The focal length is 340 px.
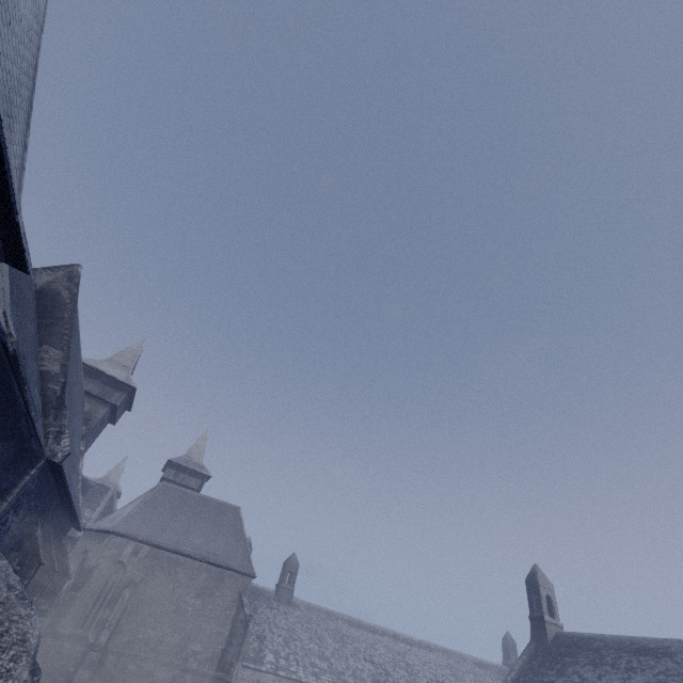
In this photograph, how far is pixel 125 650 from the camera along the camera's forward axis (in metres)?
19.8

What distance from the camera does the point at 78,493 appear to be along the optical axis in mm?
19891

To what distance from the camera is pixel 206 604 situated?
2222 centimetres

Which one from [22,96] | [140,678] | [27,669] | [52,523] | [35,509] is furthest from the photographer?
[140,678]

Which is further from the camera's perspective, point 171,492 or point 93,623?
point 171,492

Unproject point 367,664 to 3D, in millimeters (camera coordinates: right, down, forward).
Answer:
(2778, 34297, 36281)

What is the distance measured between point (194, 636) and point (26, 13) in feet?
93.5

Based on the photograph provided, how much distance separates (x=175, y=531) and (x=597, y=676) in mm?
27353

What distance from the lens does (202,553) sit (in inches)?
939

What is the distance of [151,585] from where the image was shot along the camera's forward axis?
2188 centimetres

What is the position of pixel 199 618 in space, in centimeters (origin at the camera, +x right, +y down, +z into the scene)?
(-905, 1760, 2170)

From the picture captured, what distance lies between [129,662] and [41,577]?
9745 mm

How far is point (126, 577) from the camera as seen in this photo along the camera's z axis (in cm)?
2170

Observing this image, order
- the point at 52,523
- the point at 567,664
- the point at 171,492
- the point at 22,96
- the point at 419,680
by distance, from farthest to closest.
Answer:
1. the point at 419,680
2. the point at 171,492
3. the point at 567,664
4. the point at 52,523
5. the point at 22,96

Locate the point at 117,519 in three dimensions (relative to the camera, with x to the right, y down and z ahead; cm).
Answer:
(-1586, 1260, 2422)

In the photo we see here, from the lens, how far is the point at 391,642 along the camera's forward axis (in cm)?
4131

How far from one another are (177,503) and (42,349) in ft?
65.8

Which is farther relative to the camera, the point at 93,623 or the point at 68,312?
the point at 93,623

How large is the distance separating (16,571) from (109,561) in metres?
13.0

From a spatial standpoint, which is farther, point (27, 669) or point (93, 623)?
point (93, 623)

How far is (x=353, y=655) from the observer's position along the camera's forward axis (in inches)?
1432

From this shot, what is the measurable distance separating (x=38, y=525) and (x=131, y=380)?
13.4m

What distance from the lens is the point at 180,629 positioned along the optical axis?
69.3 feet
